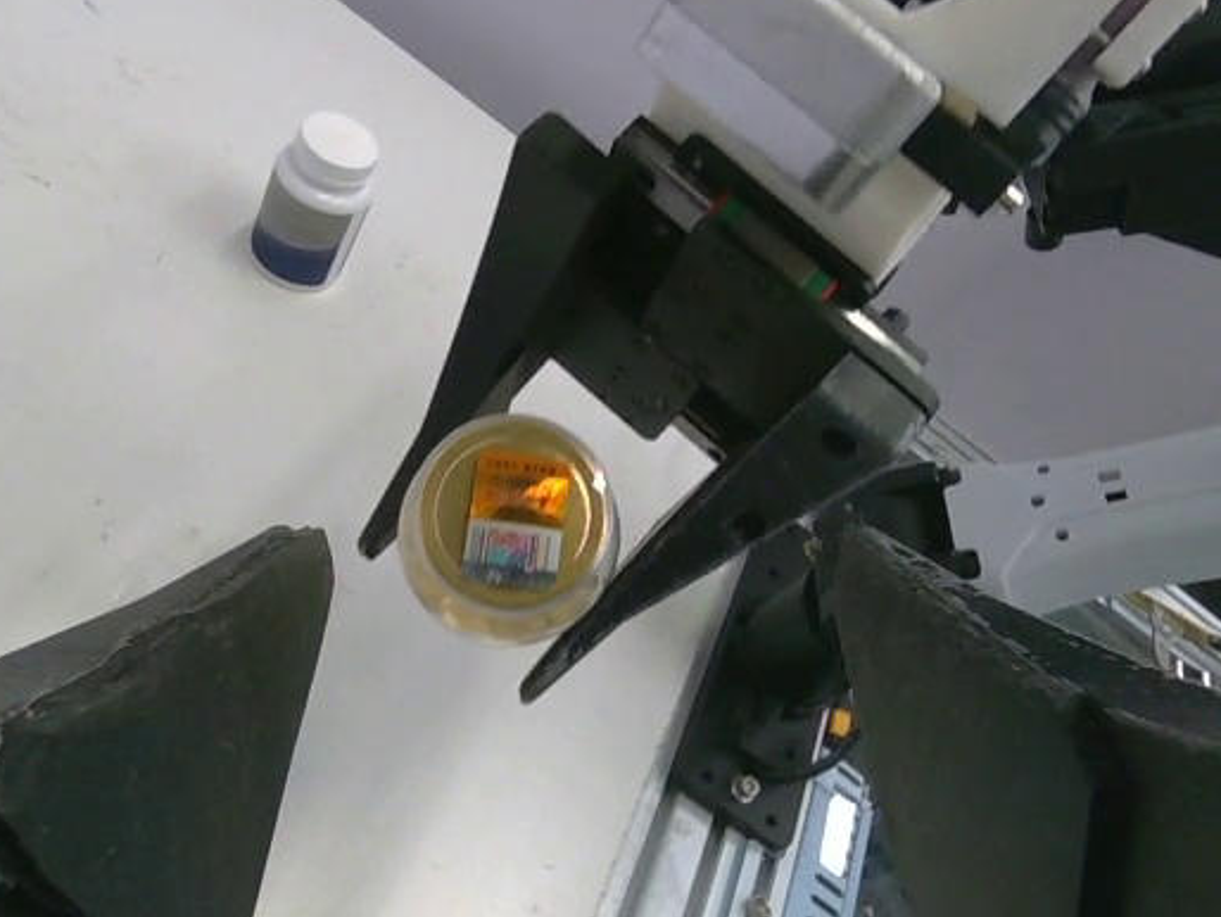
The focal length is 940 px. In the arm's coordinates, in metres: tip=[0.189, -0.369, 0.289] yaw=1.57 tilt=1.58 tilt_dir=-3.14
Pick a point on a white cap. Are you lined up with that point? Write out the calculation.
White cap: at (333, 150)
Going straight down, the gripper lands at: (227, 904)
Error right in the image ≈ -0.046 m (as if seen from straight overhead; perspective puts the point's pixel right of the landing spot)
Error up in the image ≈ 0.305 m
Image right, in the arm's axes = (cos(yaw), sin(yaw)) = (cos(1.57), sin(1.57)) = (0.001, 1.000)
Image up, in the arm's axes = (-sin(yaw), cos(yaw)) = (-1.000, 0.001)
Move = error right × image right + error up × image up = -0.046 × (0.001, 1.000) + 0.305 × (-1.000, 0.001) = (-0.305, -0.046) m
Target = tip + move = (0.189, -0.369) + (-0.305, -0.046) = (-0.116, -0.415) m
Length of the move = √((-0.305)² + (-0.046)²) = 0.308 m
Lined up (within 0.02 m)? 0.308 ≥ 0.02, so no
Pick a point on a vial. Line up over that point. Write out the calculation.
Vial: at (319, 195)
Going straight down, the gripper lands at: (227, 904)
Error right in the image ≈ -0.045 m (as if seen from straight overhead; perspective puts the point's pixel right of the landing spot)
Error up in the image ≈ 0.295 m
Image right, in the arm's axes = (cos(yaw), sin(yaw)) = (cos(1.57), sin(1.57)) = (0.001, 1.000)
Image up, in the arm's axes = (-sin(yaw), cos(yaw)) = (-1.000, 0.001)
Move = error right × image right + error up × image up = -0.045 × (0.001, 1.000) + 0.295 × (-1.000, 0.001) = (-0.295, -0.045) m
Target = tip + move = (0.189, -0.369) + (-0.295, -0.045) = (-0.106, -0.414) m
Length of the move = √((-0.295)² + (-0.045)²) = 0.298 m
Lined up to begin with (within 0.02 m)? 0.298 ≥ 0.02, so no
